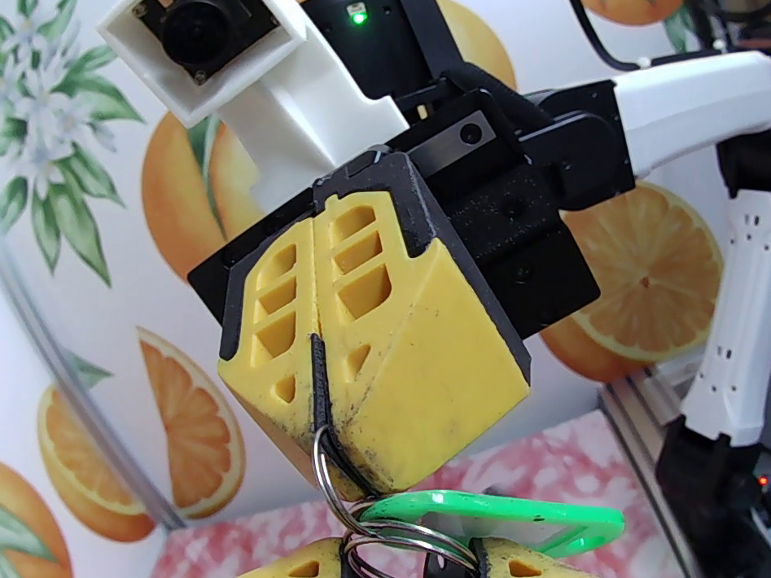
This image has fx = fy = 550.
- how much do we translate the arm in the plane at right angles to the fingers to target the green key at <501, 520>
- right: 1.9 cm and up: 1.1 cm
